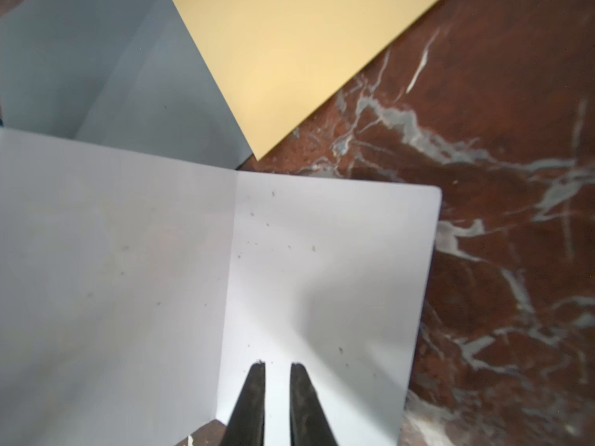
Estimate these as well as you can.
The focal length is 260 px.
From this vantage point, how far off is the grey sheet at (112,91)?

0.165 m

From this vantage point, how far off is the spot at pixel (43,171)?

0.063 m

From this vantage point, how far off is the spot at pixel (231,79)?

0.127 m

